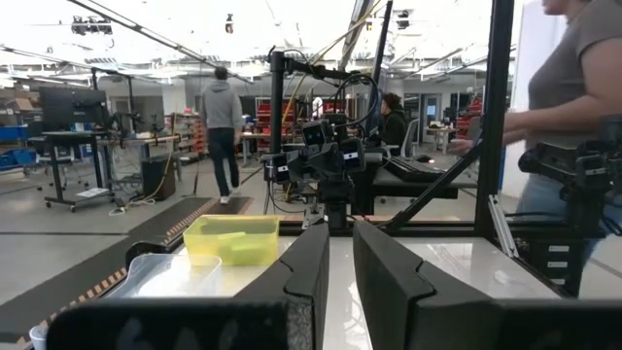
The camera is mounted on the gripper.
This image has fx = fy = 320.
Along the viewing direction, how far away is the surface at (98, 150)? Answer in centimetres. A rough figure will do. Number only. 369
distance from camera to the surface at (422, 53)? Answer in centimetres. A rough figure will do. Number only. 445
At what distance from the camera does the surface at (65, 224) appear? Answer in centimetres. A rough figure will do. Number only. 269
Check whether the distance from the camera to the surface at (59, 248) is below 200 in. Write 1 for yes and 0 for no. 1
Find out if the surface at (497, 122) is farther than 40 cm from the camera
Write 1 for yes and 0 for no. 1
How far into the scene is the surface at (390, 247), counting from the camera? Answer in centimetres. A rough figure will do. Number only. 8
